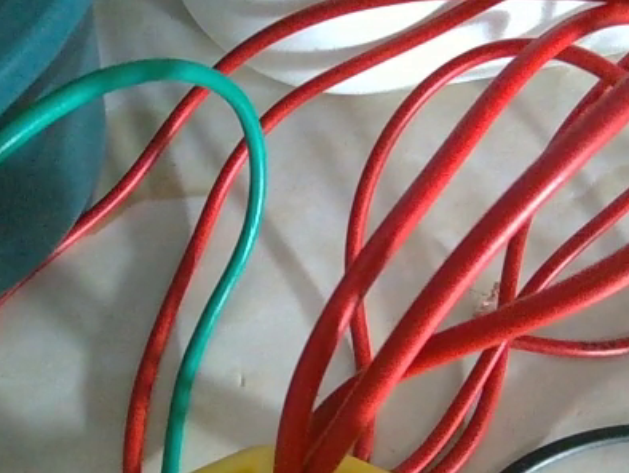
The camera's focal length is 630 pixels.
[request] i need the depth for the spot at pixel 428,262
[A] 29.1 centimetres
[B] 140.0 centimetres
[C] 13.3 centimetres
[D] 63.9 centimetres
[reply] [C]
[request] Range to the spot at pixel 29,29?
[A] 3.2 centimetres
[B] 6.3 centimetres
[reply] [B]
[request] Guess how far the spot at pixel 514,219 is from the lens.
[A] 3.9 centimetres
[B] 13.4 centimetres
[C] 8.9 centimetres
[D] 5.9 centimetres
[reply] [D]
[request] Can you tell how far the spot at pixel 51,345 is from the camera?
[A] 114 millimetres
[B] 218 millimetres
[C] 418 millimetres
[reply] [A]
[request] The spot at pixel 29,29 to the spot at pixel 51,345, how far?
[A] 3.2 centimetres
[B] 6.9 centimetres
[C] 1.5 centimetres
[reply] [B]
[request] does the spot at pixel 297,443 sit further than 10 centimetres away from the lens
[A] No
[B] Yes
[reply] [A]
